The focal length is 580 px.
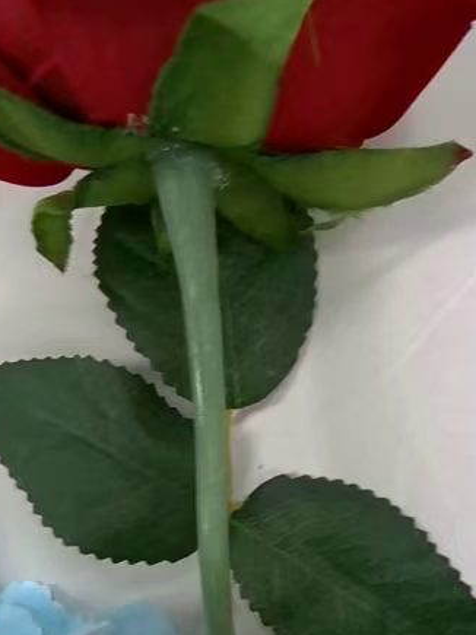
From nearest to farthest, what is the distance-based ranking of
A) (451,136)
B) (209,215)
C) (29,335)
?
1. (209,215)
2. (451,136)
3. (29,335)

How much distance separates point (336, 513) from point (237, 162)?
66 millimetres

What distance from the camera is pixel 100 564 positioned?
122 millimetres

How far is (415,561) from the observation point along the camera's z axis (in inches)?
4.06

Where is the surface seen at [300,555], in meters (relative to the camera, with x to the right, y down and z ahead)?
(0.012, 0.046, 0.106)

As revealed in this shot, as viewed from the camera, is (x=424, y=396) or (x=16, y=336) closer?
(x=424, y=396)

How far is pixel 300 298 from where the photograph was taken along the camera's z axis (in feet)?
0.370

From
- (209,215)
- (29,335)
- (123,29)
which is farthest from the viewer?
(29,335)

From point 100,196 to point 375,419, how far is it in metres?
0.064

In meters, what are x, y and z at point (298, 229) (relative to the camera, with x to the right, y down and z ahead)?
(0.011, -0.016, 0.109)

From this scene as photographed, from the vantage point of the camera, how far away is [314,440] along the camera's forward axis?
112 mm

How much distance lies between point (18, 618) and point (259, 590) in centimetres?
5.1

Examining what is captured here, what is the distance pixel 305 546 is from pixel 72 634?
50mm

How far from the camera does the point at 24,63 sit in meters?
0.073

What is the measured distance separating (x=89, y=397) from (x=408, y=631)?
75 mm

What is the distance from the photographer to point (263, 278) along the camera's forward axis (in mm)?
111

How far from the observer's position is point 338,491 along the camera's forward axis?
0.357 ft

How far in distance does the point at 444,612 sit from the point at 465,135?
0.290 feet

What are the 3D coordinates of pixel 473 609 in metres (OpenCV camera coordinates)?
(0.043, 0.053, 0.100)

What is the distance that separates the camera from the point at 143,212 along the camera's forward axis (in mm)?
108

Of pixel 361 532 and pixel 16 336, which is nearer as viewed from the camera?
pixel 361 532

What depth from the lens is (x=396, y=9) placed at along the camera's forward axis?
0.068 m
